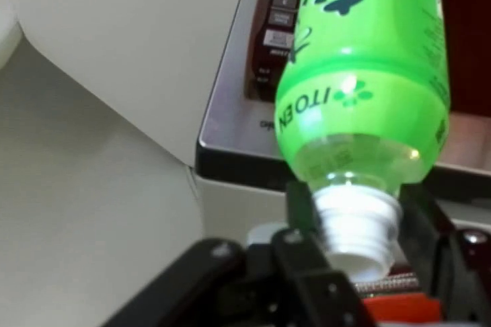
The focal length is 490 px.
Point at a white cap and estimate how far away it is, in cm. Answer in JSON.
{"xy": [358, 210], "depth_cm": 15.7}
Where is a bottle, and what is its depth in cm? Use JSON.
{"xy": [364, 83], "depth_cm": 16.8}
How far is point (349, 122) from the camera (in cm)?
16.7
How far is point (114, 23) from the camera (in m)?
0.61
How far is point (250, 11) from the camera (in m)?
0.33
